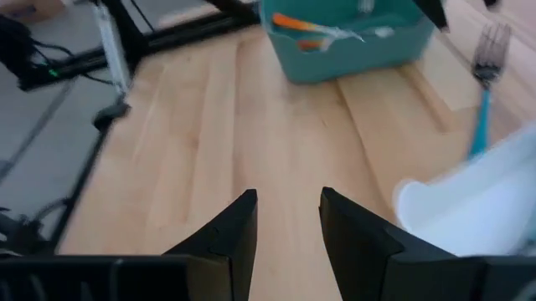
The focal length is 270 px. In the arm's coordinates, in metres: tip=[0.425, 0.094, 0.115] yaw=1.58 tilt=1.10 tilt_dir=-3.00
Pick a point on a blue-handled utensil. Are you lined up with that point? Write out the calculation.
Blue-handled utensil: pixel (492, 48)
Spot straight below the gripper: (323, 286)
Error right in the picture ~ 0.226 m
Error up in the picture ~ 0.239 m
Picture right, in the arm's axes = (cos(yaw), sin(yaw)) = (cos(1.58), sin(1.58)) = (-0.009, 1.000)
Picture up, in the arm's axes = (-sin(yaw), cos(yaw)) = (-1.000, -0.009)
Move = error right * picture right + error up * picture up = 0.226 * (-0.009, 1.000) + 0.239 * (-1.000, -0.009) = (-0.241, 0.224) m
New position = tip + move = (0.425, 0.094) + (-0.241, 0.224) = (0.184, 0.318) m
Distance to move = sqrt((-0.241)**2 + 0.224**2) = 0.329 m
Lined up (within 0.02 m)? 0.329 >= 0.02, so no
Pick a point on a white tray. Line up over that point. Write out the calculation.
White tray: pixel (466, 211)
Spot straight below the gripper: (323, 286)
Error right in the picture ~ 0.114 m
Error up in the picture ~ 0.044 m
Picture right, in the arm's axes = (cos(yaw), sin(yaw)) = (cos(1.58), sin(1.58)) = (-0.009, 1.000)
Picture up, in the arm's axes = (-sin(yaw), cos(yaw)) = (-1.000, -0.009)
Move = error right * picture right + error up * picture up = 0.114 * (-0.009, 1.000) + 0.044 * (-1.000, -0.009) = (-0.045, 0.114) m
New position = tip + move = (0.425, 0.094) + (-0.045, 0.114) = (0.380, 0.208) m
Distance to move = sqrt((-0.045)**2 + 0.114**2) = 0.123 m
Lined up already (within 0.02 m)? 0.123 >= 0.02, so no
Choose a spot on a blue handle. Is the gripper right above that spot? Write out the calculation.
Blue handle: pixel (479, 145)
Spot straight below the gripper: (323, 286)
Error right in the picture ~ 0.152 m
Error up in the picture ~ 0.105 m
Picture right, in the arm's axes = (cos(yaw), sin(yaw)) = (cos(1.58), sin(1.58)) = (-0.009, 1.000)
Picture up, in the arm's axes = (-sin(yaw), cos(yaw)) = (-1.000, -0.009)
Move = error right * picture right + error up * picture up = 0.152 * (-0.009, 1.000) + 0.105 * (-1.000, -0.009) = (-0.106, 0.151) m
New position = tip + move = (0.425, 0.094) + (-0.106, 0.151) = (0.319, 0.245) m
Distance to move = sqrt((-0.106)**2 + 0.151**2) = 0.184 m
Lined up (within 0.02 m)? 0.184 >= 0.02, so no
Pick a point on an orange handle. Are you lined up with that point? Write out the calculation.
Orange handle: pixel (283, 21)
Spot straight below the gripper: (323, 286)
Error right in the picture ~ -0.006 m
Error up in the picture ~ 0.332 m
Picture right, in the arm's axes = (cos(yaw), sin(yaw)) = (cos(1.58), sin(1.58)) = (-0.009, 1.000)
Picture up, in the arm's axes = (-sin(yaw), cos(yaw)) = (-1.000, -0.009)
Move = error right * picture right + error up * picture up = -0.006 * (-0.009, 1.000) + 0.332 * (-1.000, -0.009) = (-0.332, -0.009) m
New position = tip + move = (0.425, 0.094) + (-0.332, -0.009) = (0.093, 0.085) m
Distance to move = sqrt((-0.332)**2 + (-0.009)**2) = 0.332 m
Lined up (within 0.02 m)? 0.332 >= 0.02, so no
